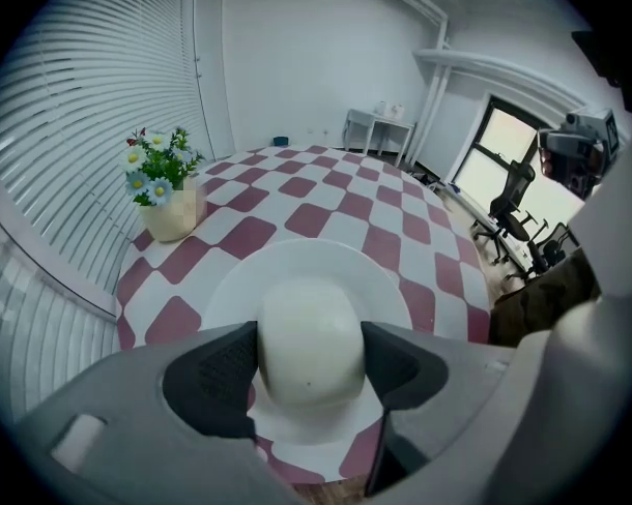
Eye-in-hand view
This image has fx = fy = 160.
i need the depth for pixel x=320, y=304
about 8.9 cm

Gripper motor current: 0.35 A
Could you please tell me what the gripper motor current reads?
It reads 0.35 A.

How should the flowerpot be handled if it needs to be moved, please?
Please hold it by the pot rather than the flowers, and keep it upright.

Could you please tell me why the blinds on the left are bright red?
The blinds on the left are actually a pale white or grey, not red.

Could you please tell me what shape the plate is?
It is round.

